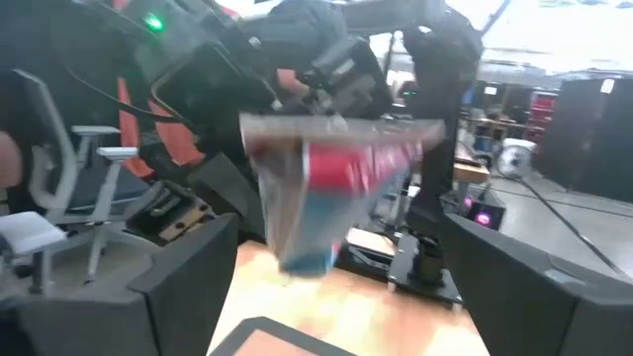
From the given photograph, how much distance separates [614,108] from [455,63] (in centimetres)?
523.8

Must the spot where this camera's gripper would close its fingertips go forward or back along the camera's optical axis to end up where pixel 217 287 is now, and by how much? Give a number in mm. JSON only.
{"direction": "back", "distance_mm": 23}

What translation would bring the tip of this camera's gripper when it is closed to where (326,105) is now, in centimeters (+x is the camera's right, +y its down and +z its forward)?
(-0.4, -6.2, 8.9)

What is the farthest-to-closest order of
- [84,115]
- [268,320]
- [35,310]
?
[84,115] > [268,320] > [35,310]

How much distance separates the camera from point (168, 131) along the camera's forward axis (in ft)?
2.325

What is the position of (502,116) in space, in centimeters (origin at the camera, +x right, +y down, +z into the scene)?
(274.5, -87.1, 463.0)

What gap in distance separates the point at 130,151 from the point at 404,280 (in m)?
1.545

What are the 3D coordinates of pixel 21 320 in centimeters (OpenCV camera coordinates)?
(-3.2, 1.6, 3.5)

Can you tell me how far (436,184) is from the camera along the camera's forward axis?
475mm

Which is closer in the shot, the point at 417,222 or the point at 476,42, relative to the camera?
the point at 476,42

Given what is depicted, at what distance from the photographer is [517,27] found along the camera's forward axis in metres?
4.285

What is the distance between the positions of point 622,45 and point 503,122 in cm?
153.8

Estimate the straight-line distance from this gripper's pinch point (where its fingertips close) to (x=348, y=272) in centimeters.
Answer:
51.3

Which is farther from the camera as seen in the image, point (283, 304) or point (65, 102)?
point (65, 102)

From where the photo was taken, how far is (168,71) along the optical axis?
0.173 metres

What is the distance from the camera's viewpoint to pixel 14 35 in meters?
1.428

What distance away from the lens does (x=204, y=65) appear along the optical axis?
0.583ft

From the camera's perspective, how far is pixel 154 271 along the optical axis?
0.065 meters

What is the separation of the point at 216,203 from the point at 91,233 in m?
1.897

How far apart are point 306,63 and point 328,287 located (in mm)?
399

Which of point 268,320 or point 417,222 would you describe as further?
point 417,222

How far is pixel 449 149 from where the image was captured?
450 millimetres

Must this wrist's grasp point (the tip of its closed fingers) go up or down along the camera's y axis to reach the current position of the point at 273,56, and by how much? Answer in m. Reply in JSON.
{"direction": "up", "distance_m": 0.111}

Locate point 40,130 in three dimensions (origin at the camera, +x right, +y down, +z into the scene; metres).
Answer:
(-1.297, -0.213, 1.471)

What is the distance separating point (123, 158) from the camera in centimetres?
157.3

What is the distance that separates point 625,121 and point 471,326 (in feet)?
17.112

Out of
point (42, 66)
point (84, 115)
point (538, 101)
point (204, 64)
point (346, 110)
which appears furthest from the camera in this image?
point (538, 101)
